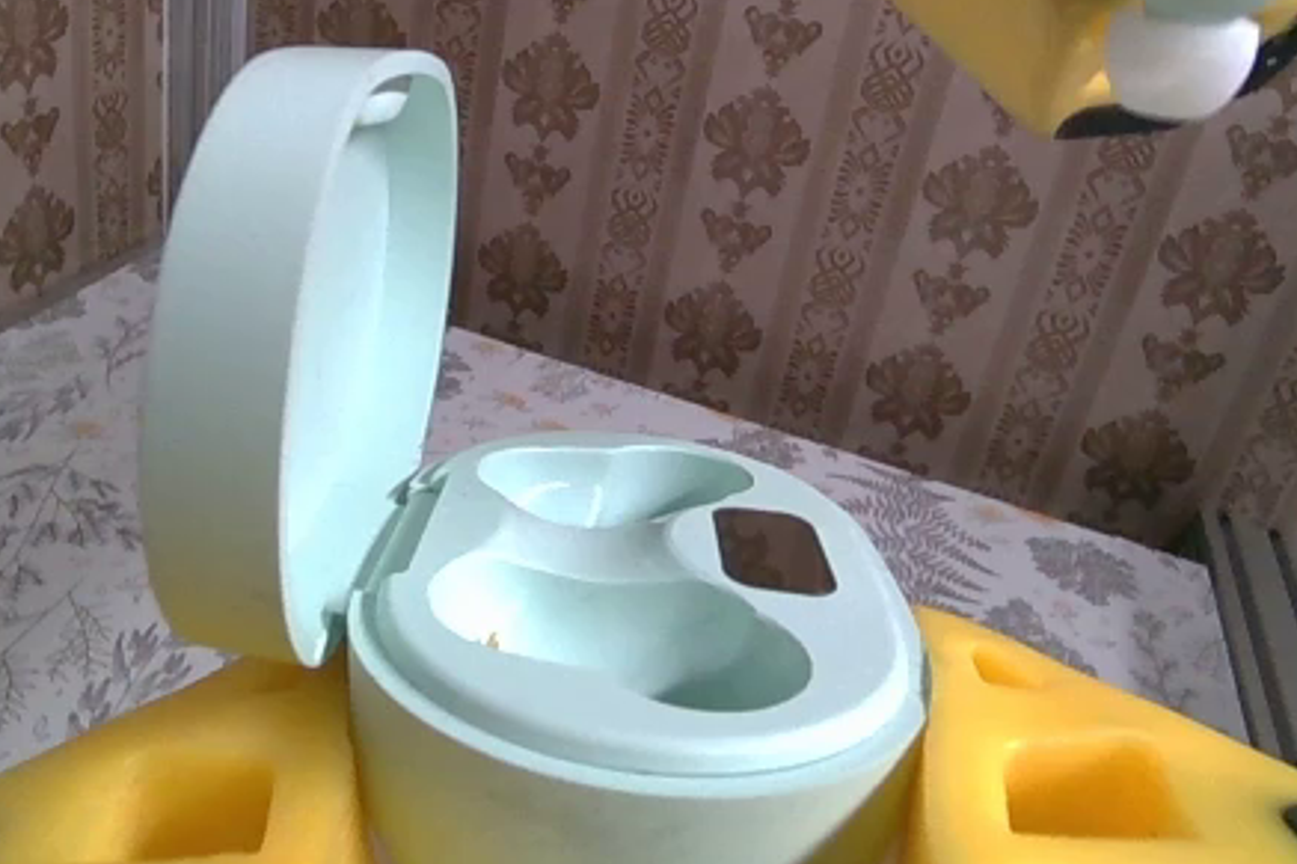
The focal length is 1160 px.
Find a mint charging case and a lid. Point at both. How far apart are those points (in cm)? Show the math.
Mint charging case: pixel (636, 654), depth ≈ 7.9 cm
Lid: pixel (298, 319), depth ≈ 5.9 cm
Offset across the image ≈ 3.0 cm
Depth offset = 7.9 - 5.9 = 2.0 cm
Straight-line distance = sqrt(offset across the image^2 + depth offset^2) = sqrt(3.0^2 + 2.0^2) = 3.6 cm
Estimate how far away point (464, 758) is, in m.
0.063
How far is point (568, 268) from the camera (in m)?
0.806
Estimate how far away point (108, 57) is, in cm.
75.8
